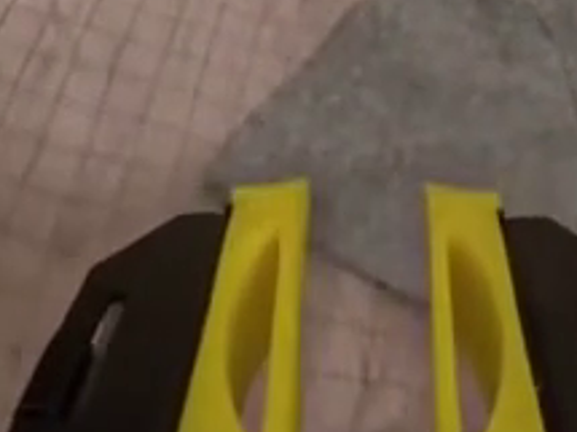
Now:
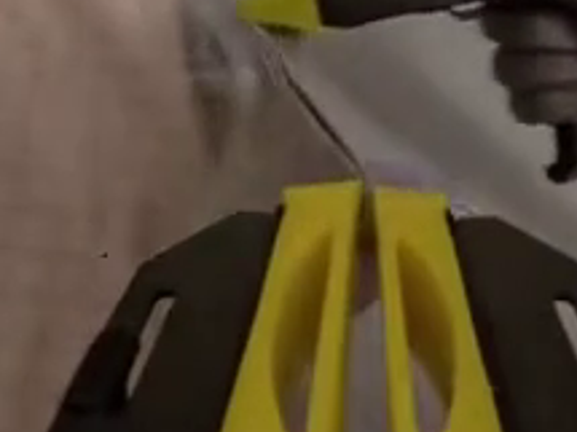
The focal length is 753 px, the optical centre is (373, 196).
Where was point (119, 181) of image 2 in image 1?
[458, 58]
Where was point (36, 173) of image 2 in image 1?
[384, 44]
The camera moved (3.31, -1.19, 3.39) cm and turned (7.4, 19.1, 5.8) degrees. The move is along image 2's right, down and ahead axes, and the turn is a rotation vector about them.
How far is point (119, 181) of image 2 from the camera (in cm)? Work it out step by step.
Same point in image 1: (458, 58)
Lens distortion: too large to triangulate
Depth by eye ≈ 36.1 cm
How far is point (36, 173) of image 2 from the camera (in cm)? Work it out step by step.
Same point in image 1: (384, 44)
Lens distortion: too large to triangulate
Depth by eye ≈ 33.6 cm
